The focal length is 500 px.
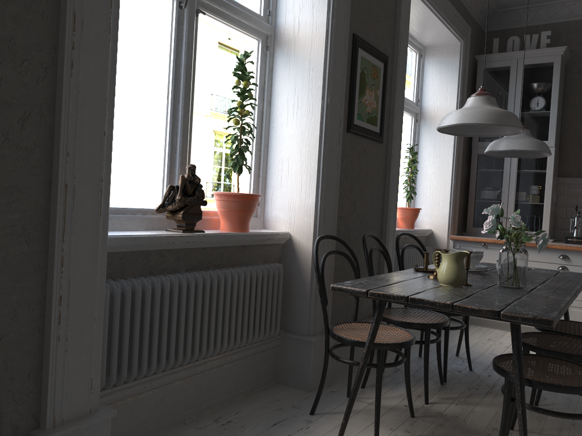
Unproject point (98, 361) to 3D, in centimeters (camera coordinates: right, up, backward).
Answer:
(-74, -50, -174)

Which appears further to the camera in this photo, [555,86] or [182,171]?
[555,86]

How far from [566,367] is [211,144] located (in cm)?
638

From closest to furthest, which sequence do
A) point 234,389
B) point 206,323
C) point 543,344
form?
point 206,323 < point 543,344 < point 234,389

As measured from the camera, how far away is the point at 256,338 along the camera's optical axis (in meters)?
2.70

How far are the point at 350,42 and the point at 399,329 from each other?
1752 millimetres

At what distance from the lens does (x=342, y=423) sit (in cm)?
225

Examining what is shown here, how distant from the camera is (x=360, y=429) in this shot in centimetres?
244

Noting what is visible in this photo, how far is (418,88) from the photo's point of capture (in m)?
5.16

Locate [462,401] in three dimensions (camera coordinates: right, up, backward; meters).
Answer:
(0.86, -1.05, -2.88)

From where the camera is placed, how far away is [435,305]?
1.97 metres

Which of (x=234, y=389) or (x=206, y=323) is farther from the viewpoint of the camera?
(x=234, y=389)

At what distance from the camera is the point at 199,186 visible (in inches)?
95.5

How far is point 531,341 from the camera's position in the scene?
2593 mm

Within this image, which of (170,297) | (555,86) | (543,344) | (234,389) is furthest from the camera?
(555,86)

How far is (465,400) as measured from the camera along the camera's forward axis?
2.90 m

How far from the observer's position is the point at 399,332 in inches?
103

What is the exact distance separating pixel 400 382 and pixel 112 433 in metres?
1.74

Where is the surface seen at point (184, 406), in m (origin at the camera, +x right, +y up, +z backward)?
(-0.61, -0.90, -2.40)

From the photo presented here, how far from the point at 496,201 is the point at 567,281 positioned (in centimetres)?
243

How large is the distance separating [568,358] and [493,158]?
3.20 metres

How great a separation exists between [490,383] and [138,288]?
2324 mm

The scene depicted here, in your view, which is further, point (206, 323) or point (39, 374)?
point (206, 323)
